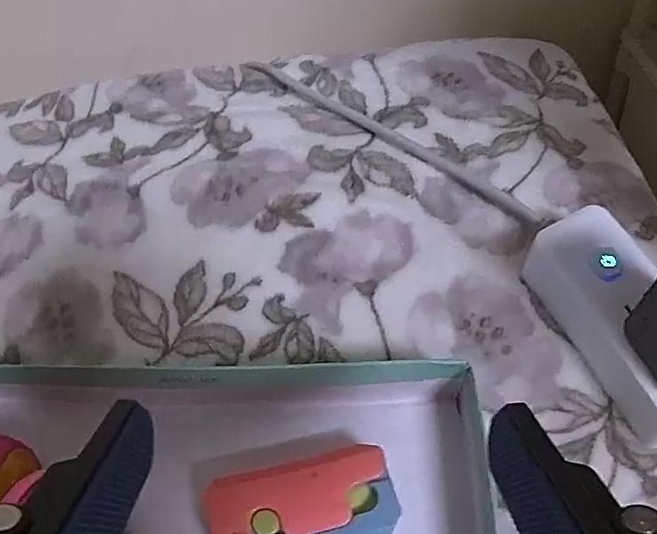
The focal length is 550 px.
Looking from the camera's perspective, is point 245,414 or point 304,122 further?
point 304,122

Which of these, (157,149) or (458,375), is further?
(157,149)

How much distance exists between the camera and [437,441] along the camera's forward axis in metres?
0.22

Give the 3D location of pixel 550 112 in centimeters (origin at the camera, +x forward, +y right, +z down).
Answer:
(33.9, 15.0, -10.3)

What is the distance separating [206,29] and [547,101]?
0.827ft

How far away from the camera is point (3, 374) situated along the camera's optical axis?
0.22m

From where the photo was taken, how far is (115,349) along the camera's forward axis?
252mm

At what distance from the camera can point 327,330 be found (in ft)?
0.83

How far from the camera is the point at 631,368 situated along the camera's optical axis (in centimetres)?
20.5

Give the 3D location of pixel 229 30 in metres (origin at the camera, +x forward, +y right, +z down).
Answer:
(0.379, -0.073, -0.176)

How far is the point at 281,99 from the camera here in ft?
1.16

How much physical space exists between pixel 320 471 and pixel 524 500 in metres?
0.12

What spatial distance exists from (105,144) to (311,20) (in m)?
0.18

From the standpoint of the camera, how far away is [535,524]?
85 millimetres

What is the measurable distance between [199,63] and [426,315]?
0.27 m

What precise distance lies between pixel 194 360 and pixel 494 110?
9.56 inches

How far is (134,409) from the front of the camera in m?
0.11

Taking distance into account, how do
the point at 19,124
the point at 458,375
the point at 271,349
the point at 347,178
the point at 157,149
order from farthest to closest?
the point at 19,124 > the point at 157,149 > the point at 347,178 > the point at 271,349 > the point at 458,375

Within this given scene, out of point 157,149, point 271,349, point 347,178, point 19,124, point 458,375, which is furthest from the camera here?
point 19,124

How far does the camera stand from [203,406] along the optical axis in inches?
9.01

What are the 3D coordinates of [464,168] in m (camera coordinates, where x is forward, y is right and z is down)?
(0.299, 0.076, -0.055)

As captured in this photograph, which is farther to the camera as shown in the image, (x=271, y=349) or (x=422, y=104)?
(x=422, y=104)

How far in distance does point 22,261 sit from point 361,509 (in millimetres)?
232
